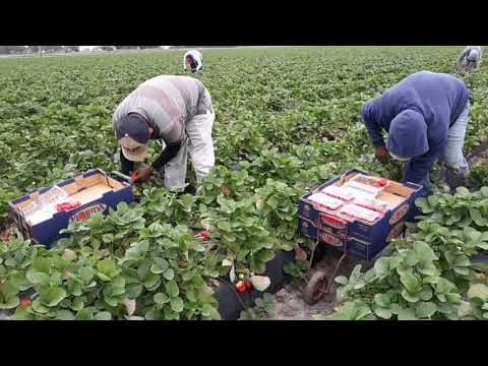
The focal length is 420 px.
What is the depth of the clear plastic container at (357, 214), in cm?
277.9
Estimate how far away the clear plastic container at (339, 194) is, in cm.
308.2
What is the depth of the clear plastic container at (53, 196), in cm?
315.8
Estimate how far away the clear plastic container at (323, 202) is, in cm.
292.4
